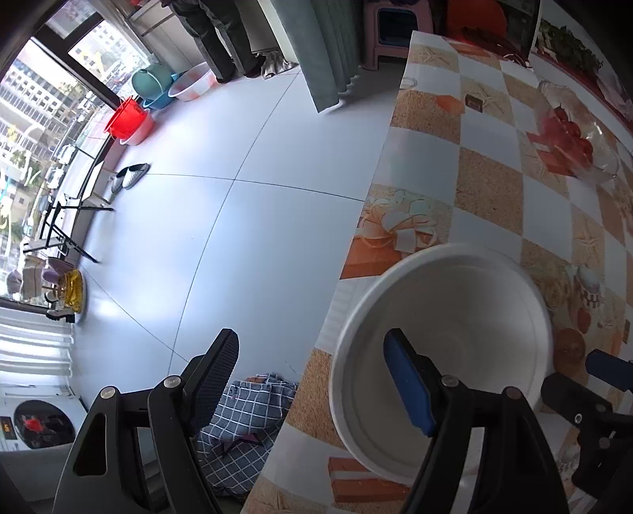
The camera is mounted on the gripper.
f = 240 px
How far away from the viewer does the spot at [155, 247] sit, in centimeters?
I'd say 99.1 centimeters.
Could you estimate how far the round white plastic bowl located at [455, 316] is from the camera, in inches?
Roughly 5.0 inches.
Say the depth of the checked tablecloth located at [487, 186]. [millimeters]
The depth is 145 millimeters.
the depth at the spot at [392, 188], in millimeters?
Estimated at 162 millimeters.
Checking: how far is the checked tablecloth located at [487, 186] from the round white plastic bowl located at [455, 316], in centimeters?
Somewhere around 10.7 centimeters.
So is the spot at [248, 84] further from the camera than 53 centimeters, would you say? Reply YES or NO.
YES
